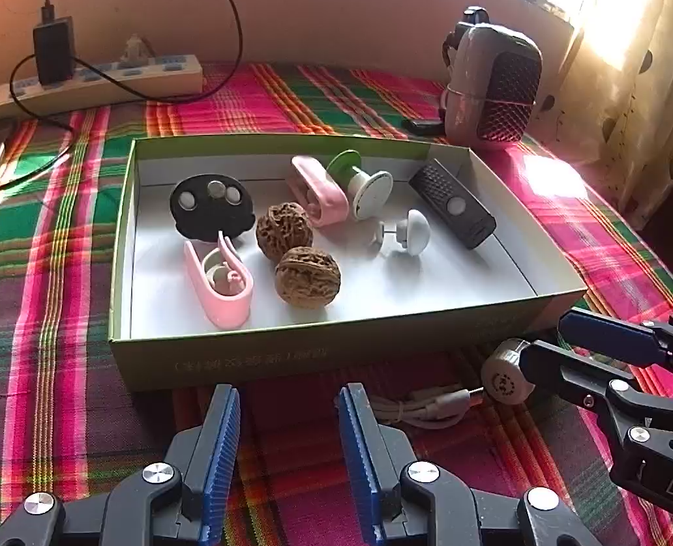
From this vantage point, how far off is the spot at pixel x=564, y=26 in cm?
56.9 centimetres
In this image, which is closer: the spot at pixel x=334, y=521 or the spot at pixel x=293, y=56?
The spot at pixel x=334, y=521
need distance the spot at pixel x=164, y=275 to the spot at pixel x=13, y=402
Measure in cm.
9.6 centimetres
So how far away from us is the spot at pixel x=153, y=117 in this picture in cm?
30.7 centimetres
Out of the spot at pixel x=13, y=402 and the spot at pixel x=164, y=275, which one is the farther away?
The spot at pixel x=164, y=275
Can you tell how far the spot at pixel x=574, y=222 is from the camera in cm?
33.9 centimetres
